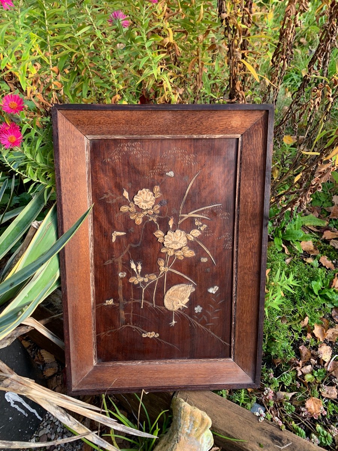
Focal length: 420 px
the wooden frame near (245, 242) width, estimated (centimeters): 42.3
